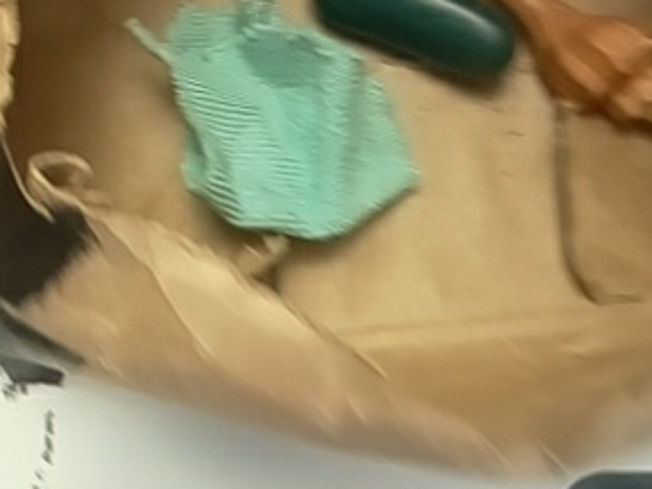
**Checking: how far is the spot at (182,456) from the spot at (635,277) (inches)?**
6.5 in

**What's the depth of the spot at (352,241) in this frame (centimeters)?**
25.9 cm

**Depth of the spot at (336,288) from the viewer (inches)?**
10.1 in

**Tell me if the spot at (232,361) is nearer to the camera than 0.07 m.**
Nope

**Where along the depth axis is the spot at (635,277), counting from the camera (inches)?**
10.3 in

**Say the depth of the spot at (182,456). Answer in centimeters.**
24.5 cm

